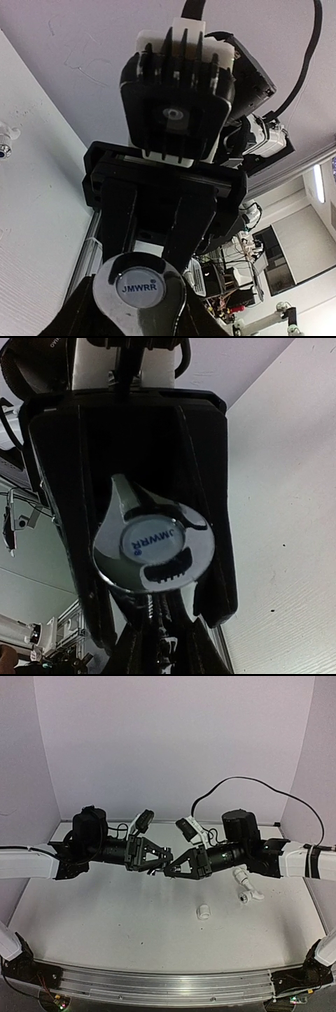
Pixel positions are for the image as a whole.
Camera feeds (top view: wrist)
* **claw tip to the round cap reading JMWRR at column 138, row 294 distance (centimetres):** 1.9
